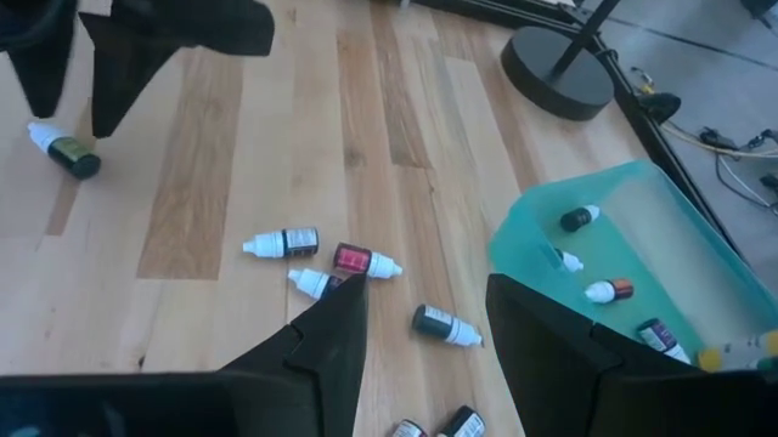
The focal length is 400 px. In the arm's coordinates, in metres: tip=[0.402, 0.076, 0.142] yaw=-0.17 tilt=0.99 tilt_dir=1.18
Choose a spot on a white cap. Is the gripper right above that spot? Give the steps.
White cap: at (265, 244)
Where the gripper would land: (322, 392)
Error right in the image ~ -0.049 m
Error up in the image ~ 0.085 m
Image right, in the arm's axes = (cos(yaw), sin(yaw)) = (cos(-0.17), sin(-0.17)) = (0.986, -0.169)
Image up, in the arm's axes = (-sin(yaw), cos(yaw)) = (0.169, 0.986)
Move = error right * image right + error up * image up = -0.049 * (0.986, -0.169) + 0.085 * (0.169, 0.986) = (-0.034, 0.092) m
New position = tip + move = (0.402, 0.076) + (-0.034, 0.092) = (0.368, 0.168) m
Distance to move = sqrt((-0.034)**2 + 0.092**2) = 0.098 m
Lined up (within 0.02 m)? 0.098 >= 0.02, so no
